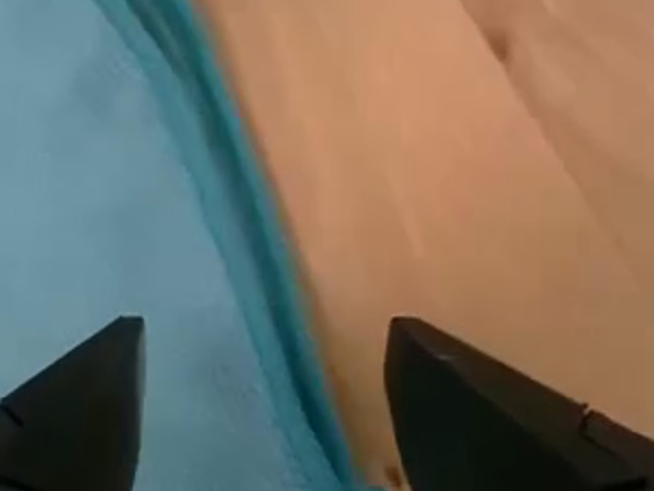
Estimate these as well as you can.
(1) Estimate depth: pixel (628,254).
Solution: 12.2 centimeters
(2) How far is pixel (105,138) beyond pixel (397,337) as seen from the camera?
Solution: 3.3 centimeters
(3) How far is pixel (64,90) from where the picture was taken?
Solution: 14.1 centimeters
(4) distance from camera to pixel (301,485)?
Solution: 12.7 centimeters
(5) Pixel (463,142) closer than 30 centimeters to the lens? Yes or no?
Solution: yes
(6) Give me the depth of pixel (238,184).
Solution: 13.3 centimeters
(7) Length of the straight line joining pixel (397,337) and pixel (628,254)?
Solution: 4.3 centimeters
